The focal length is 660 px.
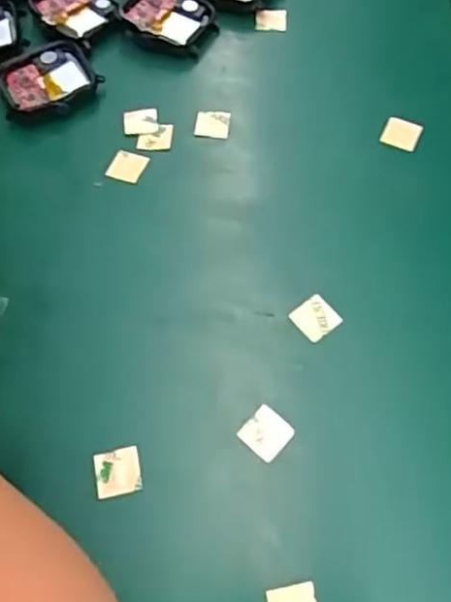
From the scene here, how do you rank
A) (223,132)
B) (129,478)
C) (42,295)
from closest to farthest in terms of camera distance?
(129,478) → (42,295) → (223,132)

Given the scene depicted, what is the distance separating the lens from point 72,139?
313 mm

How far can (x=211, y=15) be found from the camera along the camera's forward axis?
334mm

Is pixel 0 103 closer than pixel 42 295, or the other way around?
pixel 42 295

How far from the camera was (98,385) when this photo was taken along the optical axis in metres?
0.261

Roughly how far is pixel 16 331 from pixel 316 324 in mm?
120

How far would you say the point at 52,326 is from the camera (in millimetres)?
271

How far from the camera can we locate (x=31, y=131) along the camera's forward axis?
0.312 metres

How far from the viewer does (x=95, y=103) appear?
12.64 inches

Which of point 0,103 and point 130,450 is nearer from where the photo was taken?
point 130,450

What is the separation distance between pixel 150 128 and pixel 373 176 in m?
0.112

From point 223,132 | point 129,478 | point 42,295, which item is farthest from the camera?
point 223,132

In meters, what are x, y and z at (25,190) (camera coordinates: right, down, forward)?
(-0.091, -0.050, 0.301)

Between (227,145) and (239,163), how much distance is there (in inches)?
0.45

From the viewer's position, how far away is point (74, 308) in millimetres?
273

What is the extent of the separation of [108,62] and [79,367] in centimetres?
16.0

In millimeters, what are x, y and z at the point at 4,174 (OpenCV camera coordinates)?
(-103, -59, 306)

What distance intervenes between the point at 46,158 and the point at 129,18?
0.085 metres

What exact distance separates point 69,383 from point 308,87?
191mm

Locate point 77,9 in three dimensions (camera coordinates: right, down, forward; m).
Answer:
(-0.077, -0.152, 0.333)

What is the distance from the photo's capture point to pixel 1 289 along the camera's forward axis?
0.277 m

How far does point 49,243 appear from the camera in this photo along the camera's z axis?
0.285 m

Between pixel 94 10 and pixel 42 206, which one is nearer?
pixel 42 206
